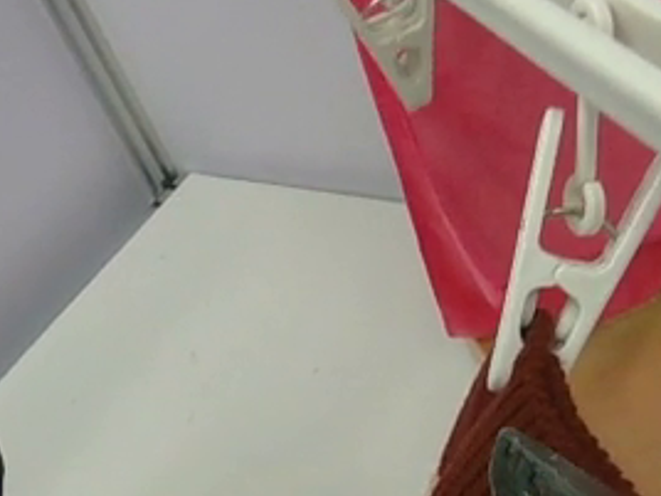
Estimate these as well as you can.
<question>Estimate the distance between the camera and the spot at pixel (x=35, y=356). [centimetres] Tell me briefly.</question>
<answer>That's 93.8 cm.</answer>
<question>Is the spot at pixel (x=136, y=230) more than 200 cm from where the picture was taken? Write 1 for yes and 0 for no.</question>
<answer>0</answer>
<question>From the camera, how far is the spot at pixel (x=16, y=183)? [centimetres] Tell me briefly.</question>
<answer>Maybe 100.1 cm.</answer>
<question>For my depth test, please say which of the spot at pixel (x=6, y=23) and the spot at pixel (x=275, y=356) is the farther object. Tell me briefly.</question>
<answer>The spot at pixel (x=6, y=23), it's more distant.</answer>
<question>I need to know: is the spot at pixel (x=531, y=77) nearer the camera than the spot at pixel (x=28, y=166) is? Write 1 for yes and 0 for no.</question>
<answer>1</answer>
<question>Judging from the image, how far is the spot at pixel (x=136, y=230) from the spot at pixel (x=16, y=183)? [centimetres] Tell me briefly.</question>
<answer>I get 14.7 cm.</answer>
<question>I'm wondering how far the spot at pixel (x=531, y=77) is from the spot at pixel (x=275, y=356). [centimetres] Tell me briefly.</question>
<answer>They're about 35.9 cm apart.</answer>
